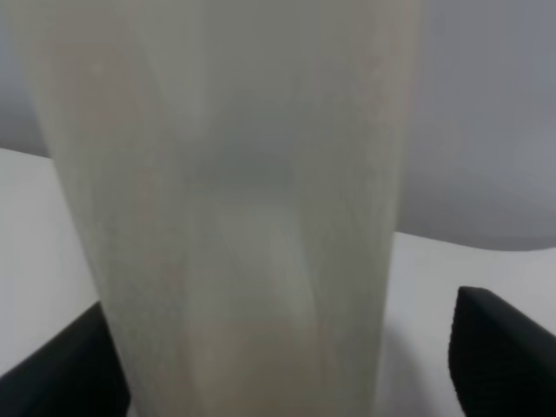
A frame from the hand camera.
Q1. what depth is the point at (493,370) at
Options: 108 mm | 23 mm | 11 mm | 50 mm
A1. 108 mm

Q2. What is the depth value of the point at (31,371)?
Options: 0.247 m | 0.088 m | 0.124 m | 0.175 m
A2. 0.088 m

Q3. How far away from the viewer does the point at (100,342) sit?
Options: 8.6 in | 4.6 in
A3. 4.6 in

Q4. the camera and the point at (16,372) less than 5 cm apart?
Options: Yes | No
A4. No

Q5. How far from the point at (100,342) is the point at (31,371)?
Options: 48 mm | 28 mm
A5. 28 mm

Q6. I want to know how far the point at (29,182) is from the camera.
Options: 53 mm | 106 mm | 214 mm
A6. 214 mm

